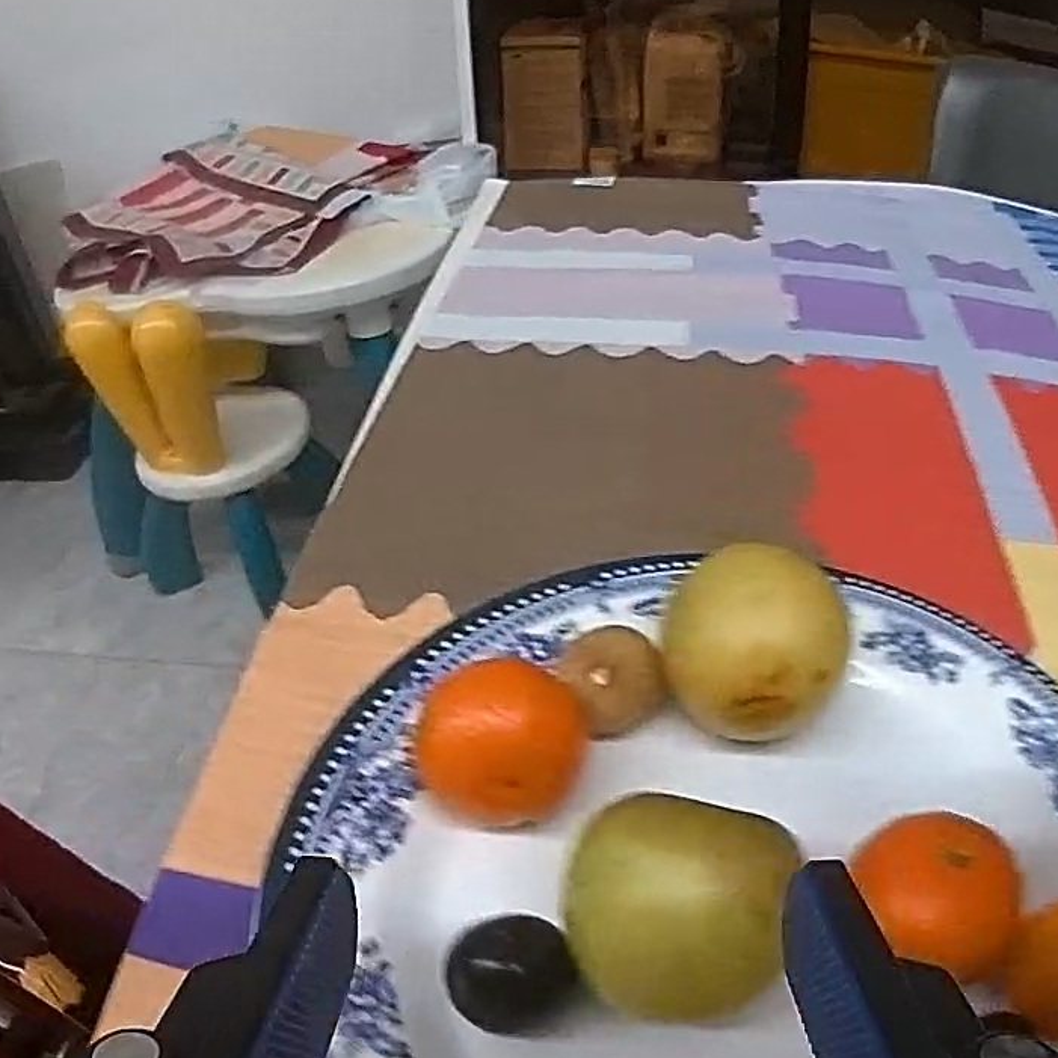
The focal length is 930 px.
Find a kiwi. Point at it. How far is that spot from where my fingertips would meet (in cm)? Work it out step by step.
Where the fingertips would meet: pixel (567, 885), depth ≈ 13.1 cm
Kiwi: pixel (612, 676), depth ≈ 22.6 cm
Ahead = object depth - fingertip depth = 22.6 - 13.1 = 9.5 cm
Right of the fingertips ≈ 1.1 cm
Down from the fingertips ≈ -2.7 cm
Distance = √(ahead² + right² + down²) = √(9.5² + 1.1² + (-2.7)²) = 9.9 cm
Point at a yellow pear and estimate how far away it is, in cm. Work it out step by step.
Pixel: (759, 645)
Opposite edges: (682, 714), (824, 572)
Span in pixels = √((824 - 682)² + (714 - 572)²) = 201 px
True span ≈ 4.8 cm
Distance from the camera = focal length × true span / span in pixels = 930 × 4.8 / 201 = 22.2 cm
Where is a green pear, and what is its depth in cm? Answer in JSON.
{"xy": [676, 901], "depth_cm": 16.1}
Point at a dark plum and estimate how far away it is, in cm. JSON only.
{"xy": [509, 971], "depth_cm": 17.2}
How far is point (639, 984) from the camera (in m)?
0.163
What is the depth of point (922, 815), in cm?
18.4
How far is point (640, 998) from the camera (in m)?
0.164
